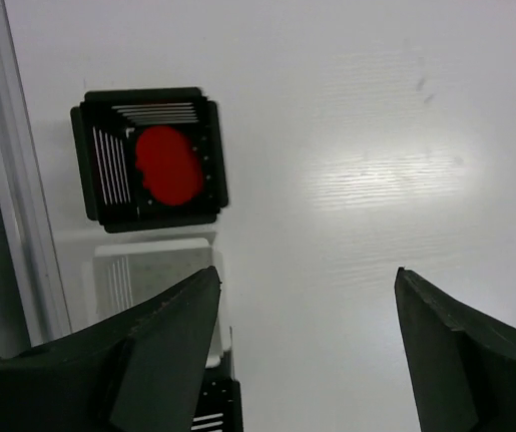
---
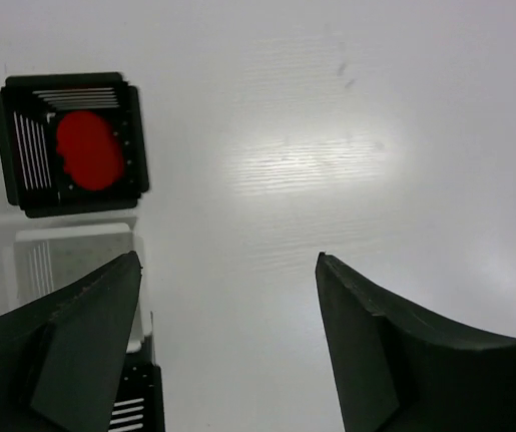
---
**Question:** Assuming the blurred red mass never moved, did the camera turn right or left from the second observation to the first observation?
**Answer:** Left

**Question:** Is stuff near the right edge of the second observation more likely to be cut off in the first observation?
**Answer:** Yes

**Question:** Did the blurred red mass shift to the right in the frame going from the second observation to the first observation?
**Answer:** Yes

